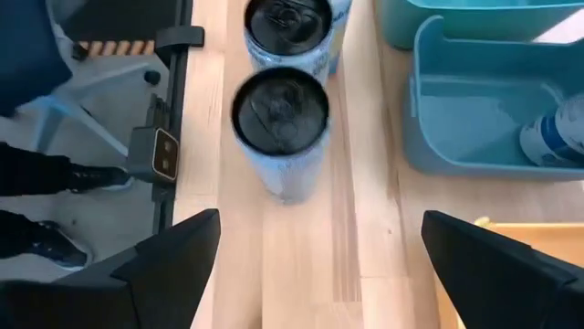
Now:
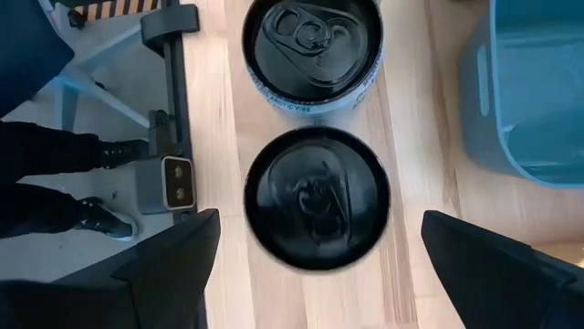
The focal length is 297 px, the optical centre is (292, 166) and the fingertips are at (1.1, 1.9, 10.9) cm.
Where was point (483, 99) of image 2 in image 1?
[412, 108]
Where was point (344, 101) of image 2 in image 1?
[306, 59]
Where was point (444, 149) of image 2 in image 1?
[390, 157]
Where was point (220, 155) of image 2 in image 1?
[203, 146]
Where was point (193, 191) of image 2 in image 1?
[176, 168]
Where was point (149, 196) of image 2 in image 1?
[139, 157]
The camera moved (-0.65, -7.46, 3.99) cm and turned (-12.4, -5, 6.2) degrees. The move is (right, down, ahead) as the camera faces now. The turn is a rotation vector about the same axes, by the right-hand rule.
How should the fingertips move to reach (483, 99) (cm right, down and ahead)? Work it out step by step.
In image 1: (412, 108)
Lens distortion: small
Without the rotation = (412, 108) rotated by (12.4, 5, -6.2) degrees = (442, 17)
Disparity in y = 17 - 99 = -82 px
Pixels from centre = 17 - 166 = -149 px
Depth = (focal length * move down - pixels from centre * move ahead) / disparity = (297 * (-7.46) - (-149) * 3.99) / (-82) = (-2215.62 - (-594.51)) / (-82) = -1621.11 / (-82) = 19.8 cm
Right of the camera ≈ 12.9 cm
Down from the camera ≈ -4.5 cm
Offset = (right, down, depth) - fingertips = (12.9, -4.5, 19.8) - (1.1, 1.9, 10.9) = (11.8, -6.4, 8.9) cm
Between the fingers? no
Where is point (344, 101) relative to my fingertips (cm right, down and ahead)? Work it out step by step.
In image 1: (306, 59)
Lens distortion: small
Without the rotation = (306, 59) rotated by (12.4, 5, -6.2) degrees = (318, -25)
Disparity in y = -25 - 101 = -126 px
Pixels from centre = -25 - 166 = -191 px
Depth = (focal length * move down - pixels from centre * move ahead) / disparity = (297 * (-7.46) - (-191) * 3.99) / (-126) = (-2215.62 - (-762.09)) / (-126) = -1453.53 / (-126) = 11.5 cm
Right of the camera = (x - centre x) * depth / focal length = (344 - 292) * 11.5 / 297 = 2.0 cm
Down from the camera = (y - centre y) * depth / focal length = (101 - 166) * 11.5 / 297 = -2.5 cm
Offset = (right, down, depth) - fingertips = (2.0, -2.5, 11.5) - (1.1, 1.9, 10.9) = (0.9, -4.4, 0.6) cm
Between the fingers? no
